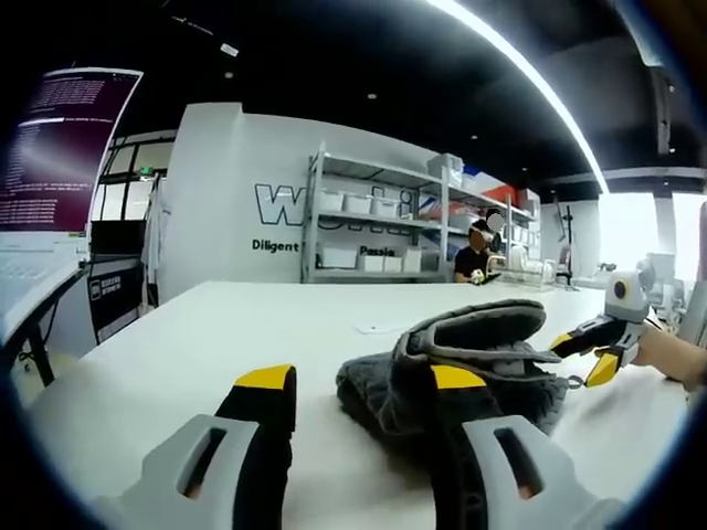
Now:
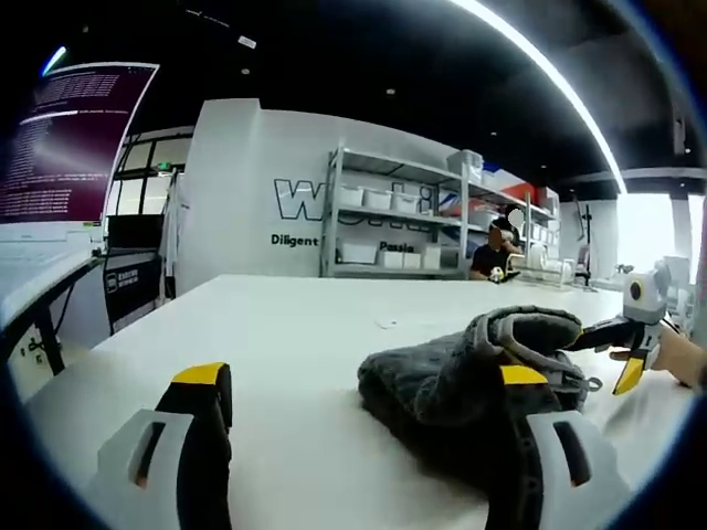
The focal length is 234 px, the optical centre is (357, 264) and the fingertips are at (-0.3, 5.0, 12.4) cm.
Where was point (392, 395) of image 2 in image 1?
[365, 403]
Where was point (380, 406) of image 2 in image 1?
[359, 410]
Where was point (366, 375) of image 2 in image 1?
[343, 382]
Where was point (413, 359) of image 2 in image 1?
[384, 366]
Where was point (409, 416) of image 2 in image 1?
[378, 424]
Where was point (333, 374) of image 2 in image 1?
[315, 381]
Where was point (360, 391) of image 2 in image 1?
[339, 397]
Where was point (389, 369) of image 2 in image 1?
[361, 377]
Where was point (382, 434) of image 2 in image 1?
[362, 437]
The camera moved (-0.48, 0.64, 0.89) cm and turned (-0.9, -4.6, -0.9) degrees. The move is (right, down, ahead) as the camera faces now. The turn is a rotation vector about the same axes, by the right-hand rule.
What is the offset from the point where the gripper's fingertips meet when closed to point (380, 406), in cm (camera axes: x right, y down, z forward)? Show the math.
Same point in image 1: (359, 410)
Lens distortion: too large to triangulate
Depth ≈ 17.8 cm
Right of the camera ≈ 2.1 cm
Down from the camera ≈ 12.6 cm
Offset = (right, down, depth) - fingertips = (2.1, 12.6, 17.8) - (-0.3, 5.0, 12.4) = (2.4, 7.6, 5.4) cm
If I closed now, would that point be between the fingertips? no
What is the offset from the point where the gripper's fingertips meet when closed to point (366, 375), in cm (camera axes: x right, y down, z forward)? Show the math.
Same point in image 1: (343, 382)
Lens distortion: small
Corrected for the turn = (343, 382) rotated by (0.9, 4.6, 0.9) degrees = (360, 377)
Parallax in x = 360 - 366 = -6 px, too small to triangulate
Depth ≈ 19.5 cm
Right of the camera ≈ 0.8 cm
Down from the camera ≈ 10.1 cm
Offset = (right, down, depth) - fingertips = (0.8, 10.1, 19.5) - (-0.3, 5.0, 12.4) = (1.1, 5.1, 7.1) cm
If I closed now, would that point be between the fingertips? no
